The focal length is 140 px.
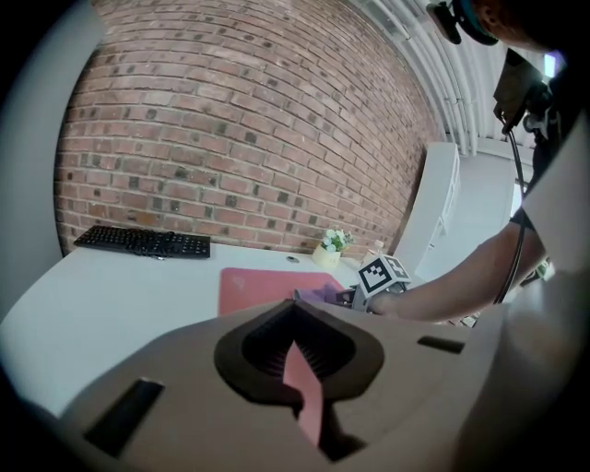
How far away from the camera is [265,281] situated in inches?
14.94

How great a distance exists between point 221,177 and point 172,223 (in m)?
0.243

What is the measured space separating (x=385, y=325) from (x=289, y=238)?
23.05 inches

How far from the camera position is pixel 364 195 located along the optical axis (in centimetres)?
75.6

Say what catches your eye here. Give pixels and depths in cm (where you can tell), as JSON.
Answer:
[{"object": "black keyboard", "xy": [142, 242]}, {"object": "purple cloth", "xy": [317, 296], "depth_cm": 35.9}, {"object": "white table", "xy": [111, 296]}, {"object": "brick wall", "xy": [230, 138], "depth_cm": 39.3}, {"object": "small flower pot", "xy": [329, 251], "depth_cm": 53.7}]

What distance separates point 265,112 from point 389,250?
1415 millimetres

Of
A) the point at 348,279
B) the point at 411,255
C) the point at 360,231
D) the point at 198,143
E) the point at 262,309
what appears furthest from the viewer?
the point at 411,255

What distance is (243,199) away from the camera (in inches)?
19.36

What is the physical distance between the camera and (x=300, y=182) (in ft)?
1.845

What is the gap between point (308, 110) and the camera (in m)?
0.452

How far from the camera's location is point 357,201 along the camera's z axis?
744mm

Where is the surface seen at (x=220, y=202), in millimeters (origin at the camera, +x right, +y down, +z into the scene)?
(-260, -112, 459)

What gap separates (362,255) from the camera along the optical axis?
0.981 metres

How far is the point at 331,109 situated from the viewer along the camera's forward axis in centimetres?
48.3

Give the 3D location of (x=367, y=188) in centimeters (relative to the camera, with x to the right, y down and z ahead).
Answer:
(43.6, -26.7, 74.5)

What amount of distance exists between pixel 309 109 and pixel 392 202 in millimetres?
875

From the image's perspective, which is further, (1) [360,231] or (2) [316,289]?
(1) [360,231]

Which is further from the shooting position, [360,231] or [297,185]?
[360,231]
